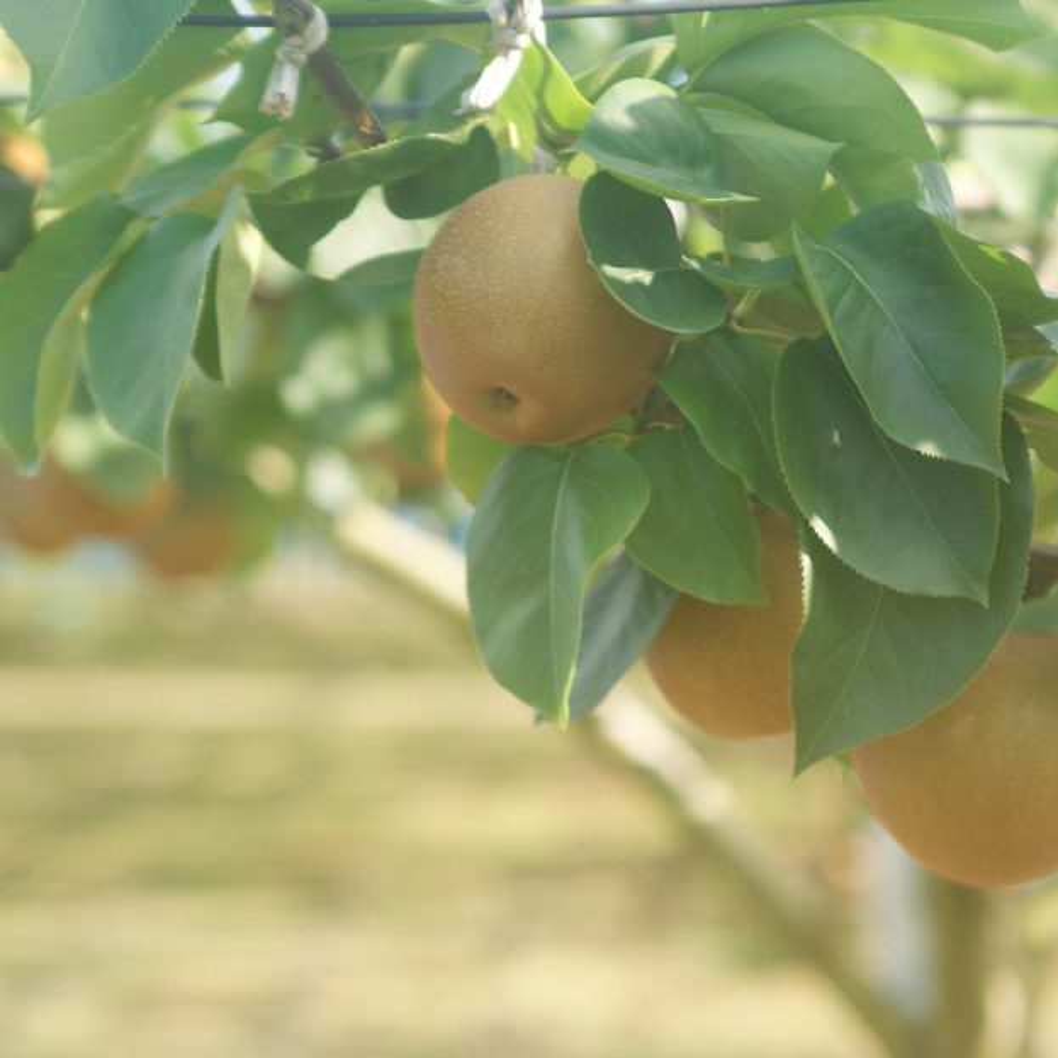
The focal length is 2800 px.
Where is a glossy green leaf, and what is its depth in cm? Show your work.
Pixel: (899, 634)
Edge pixels: (799, 731), (1031, 512)
Size in the image = sqrt((1031 - 799)^2 + (731 - 512)^2) = 319 px
Real size: about 10.2 cm
Depth = focal length * real size / size in the image = 2800 * 10.2 / 319 = 89.5 cm
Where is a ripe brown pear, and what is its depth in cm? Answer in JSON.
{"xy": [1006, 768], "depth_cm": 97.6}
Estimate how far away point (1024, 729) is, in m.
0.980
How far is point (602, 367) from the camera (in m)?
0.904
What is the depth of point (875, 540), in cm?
87.7
